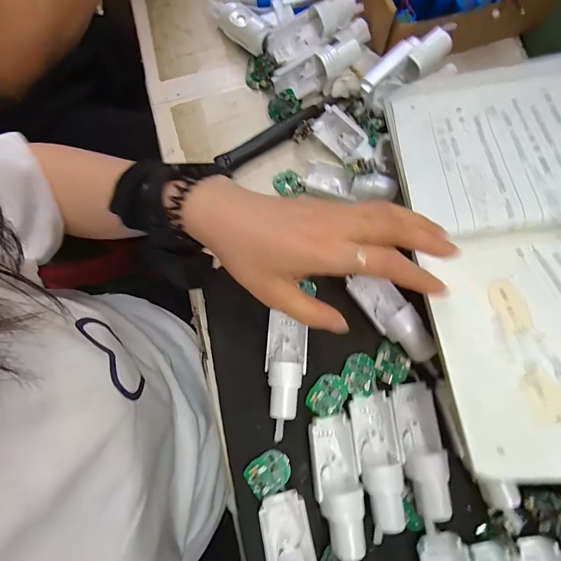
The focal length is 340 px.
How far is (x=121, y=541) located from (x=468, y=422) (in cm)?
21.8

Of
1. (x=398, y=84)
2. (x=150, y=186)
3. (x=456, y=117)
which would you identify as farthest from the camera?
(x=398, y=84)

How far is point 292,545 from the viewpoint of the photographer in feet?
0.852

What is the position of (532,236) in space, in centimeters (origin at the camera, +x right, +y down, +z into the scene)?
(18.9, -3.3, 25.6)

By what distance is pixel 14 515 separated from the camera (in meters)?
0.158

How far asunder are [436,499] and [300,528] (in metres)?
0.108

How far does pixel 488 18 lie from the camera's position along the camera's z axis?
0.355m

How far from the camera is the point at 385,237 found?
8.02 inches

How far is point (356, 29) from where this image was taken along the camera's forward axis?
382 millimetres

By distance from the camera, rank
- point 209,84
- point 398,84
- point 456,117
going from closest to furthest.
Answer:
1. point 456,117
2. point 398,84
3. point 209,84

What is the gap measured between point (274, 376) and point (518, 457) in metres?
0.164

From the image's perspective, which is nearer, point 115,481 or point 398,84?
point 115,481

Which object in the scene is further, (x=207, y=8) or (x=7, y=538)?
(x=207, y=8)

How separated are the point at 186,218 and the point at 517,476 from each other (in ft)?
0.829

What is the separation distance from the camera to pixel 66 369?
0.628 ft

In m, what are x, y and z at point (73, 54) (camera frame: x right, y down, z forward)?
(-0.321, -0.349, 0.528)

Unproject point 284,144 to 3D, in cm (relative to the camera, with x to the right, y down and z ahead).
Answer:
(0.5, -15.1, 37.8)

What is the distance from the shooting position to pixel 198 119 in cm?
39.2

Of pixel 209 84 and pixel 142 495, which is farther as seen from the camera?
pixel 209 84

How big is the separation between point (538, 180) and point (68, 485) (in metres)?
0.365

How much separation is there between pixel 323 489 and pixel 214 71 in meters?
0.453

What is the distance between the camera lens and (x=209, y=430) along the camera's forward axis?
36.9 centimetres

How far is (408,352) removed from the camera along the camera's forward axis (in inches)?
11.18
